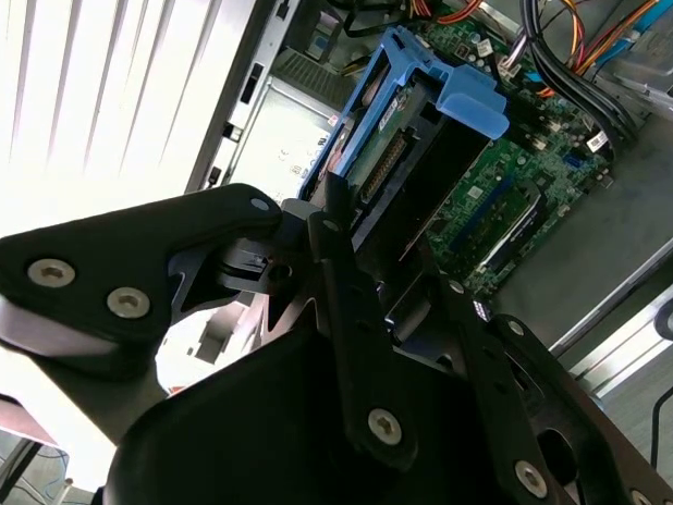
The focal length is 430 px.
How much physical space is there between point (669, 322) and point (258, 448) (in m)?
0.668

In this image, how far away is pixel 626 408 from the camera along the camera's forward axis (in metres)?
1.911

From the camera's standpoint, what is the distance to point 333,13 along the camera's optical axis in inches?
10.32

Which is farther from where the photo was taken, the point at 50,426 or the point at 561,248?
the point at 561,248

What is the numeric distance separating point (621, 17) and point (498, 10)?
103mm

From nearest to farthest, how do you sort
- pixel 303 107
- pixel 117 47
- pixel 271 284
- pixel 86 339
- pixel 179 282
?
pixel 86 339 → pixel 179 282 → pixel 271 284 → pixel 303 107 → pixel 117 47

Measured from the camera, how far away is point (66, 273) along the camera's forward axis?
6.8 cm

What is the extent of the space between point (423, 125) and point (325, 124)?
0.186 metres

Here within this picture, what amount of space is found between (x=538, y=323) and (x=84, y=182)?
1.721 feet

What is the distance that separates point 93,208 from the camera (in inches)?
20.44

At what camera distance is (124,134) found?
0.467 meters

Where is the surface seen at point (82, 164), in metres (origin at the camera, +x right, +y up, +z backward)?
(-0.292, 0.101, -0.489)

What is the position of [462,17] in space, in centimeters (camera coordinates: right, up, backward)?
(10.3, 19.3, -35.0)

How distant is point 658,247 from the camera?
34.2 cm

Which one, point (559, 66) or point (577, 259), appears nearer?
point (559, 66)

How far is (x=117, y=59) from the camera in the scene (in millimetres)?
426

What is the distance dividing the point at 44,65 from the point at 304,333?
49.8 cm

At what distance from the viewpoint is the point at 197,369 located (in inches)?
26.05

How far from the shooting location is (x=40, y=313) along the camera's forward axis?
0.061 meters

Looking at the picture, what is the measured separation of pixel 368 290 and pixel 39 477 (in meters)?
3.090

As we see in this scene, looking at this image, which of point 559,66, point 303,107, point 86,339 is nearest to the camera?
point 86,339

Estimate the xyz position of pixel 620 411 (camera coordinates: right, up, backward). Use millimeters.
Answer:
(1276, -718, -1928)

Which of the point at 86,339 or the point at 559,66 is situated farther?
the point at 559,66
